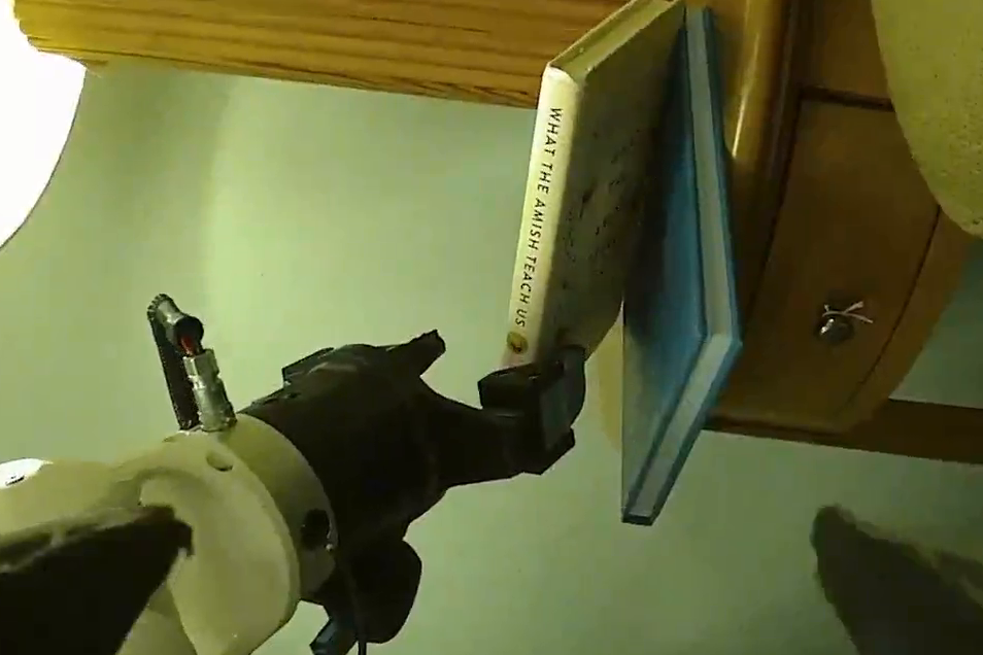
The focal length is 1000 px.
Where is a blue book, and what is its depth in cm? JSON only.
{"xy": [683, 314], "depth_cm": 41.1}
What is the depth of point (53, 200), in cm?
99.4
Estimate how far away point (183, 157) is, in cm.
100.9
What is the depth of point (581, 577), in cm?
93.5
